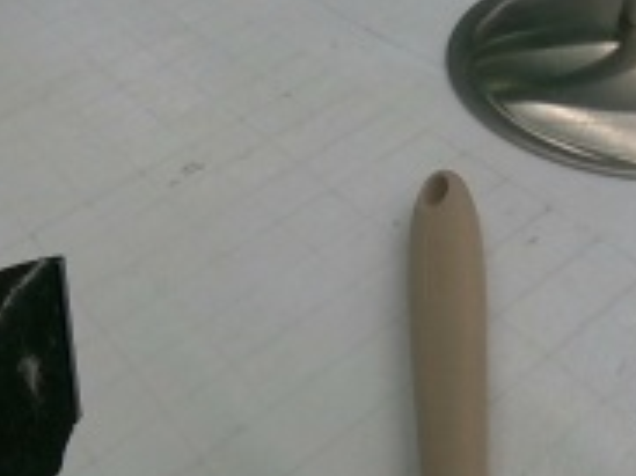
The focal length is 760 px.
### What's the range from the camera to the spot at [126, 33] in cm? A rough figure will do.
36 cm.

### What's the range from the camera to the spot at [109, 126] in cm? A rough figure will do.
31 cm.

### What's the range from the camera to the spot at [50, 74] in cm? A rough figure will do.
34 cm.

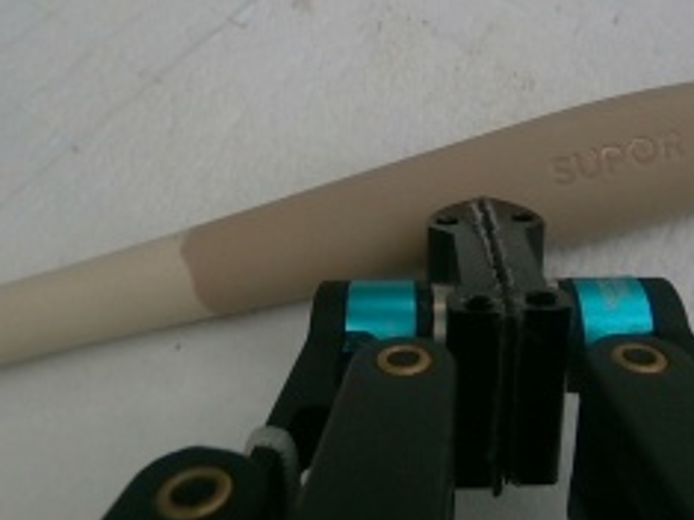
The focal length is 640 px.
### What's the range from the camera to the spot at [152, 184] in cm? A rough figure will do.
13 cm.

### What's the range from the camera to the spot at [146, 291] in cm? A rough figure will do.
11 cm.

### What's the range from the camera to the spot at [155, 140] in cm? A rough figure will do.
14 cm.

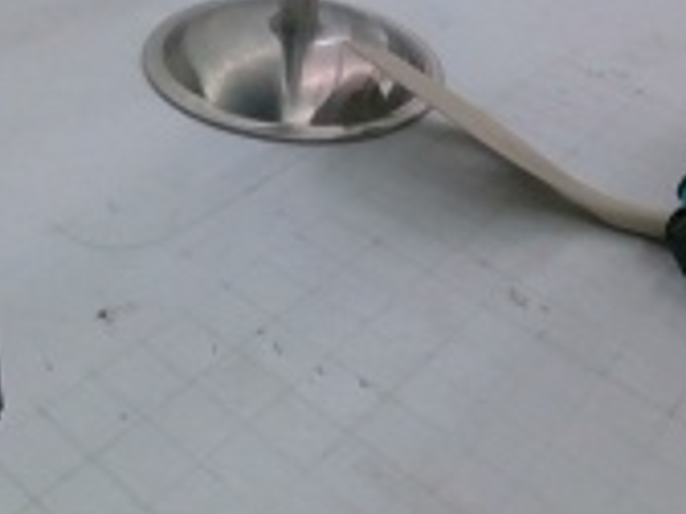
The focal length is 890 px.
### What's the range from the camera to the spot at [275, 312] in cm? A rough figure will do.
31 cm.

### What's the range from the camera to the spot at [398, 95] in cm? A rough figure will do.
42 cm.

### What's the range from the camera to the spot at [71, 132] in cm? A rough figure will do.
38 cm.

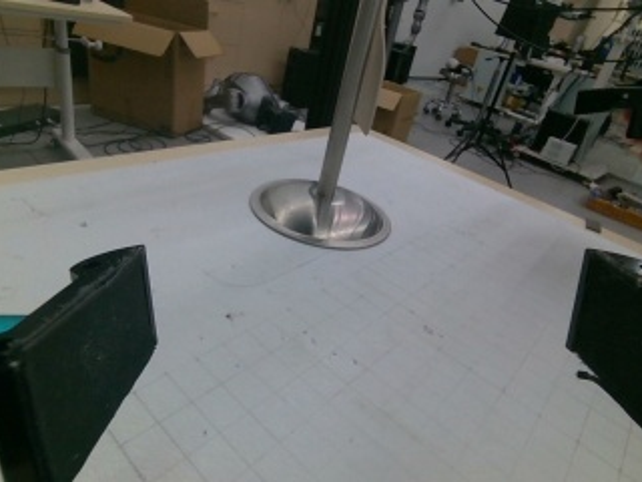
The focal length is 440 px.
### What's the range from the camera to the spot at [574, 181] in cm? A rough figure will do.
318 cm.

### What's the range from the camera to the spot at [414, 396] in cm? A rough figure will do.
27 cm.

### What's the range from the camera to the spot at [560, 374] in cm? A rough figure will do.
32 cm.

